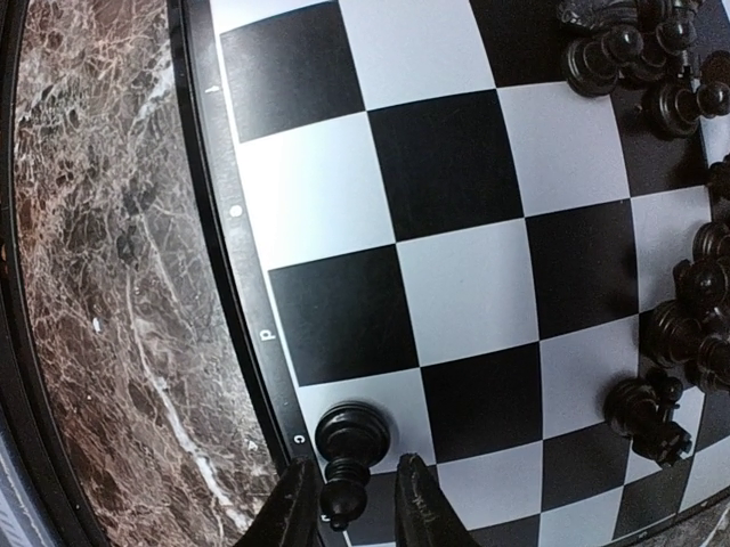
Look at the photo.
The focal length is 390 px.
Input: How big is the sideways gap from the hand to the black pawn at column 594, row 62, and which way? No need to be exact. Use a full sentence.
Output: For the fingers to line up with the black pawn at column 594, row 62, the hand should shift 5 centimeters to the right.
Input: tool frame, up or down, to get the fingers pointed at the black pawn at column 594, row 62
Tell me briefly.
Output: Go up.
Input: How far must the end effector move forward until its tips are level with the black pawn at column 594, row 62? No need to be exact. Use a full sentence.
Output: The forward offset of the black pawn at column 594, row 62 from the gripper's fingertips along the approach axis is 2 centimeters.
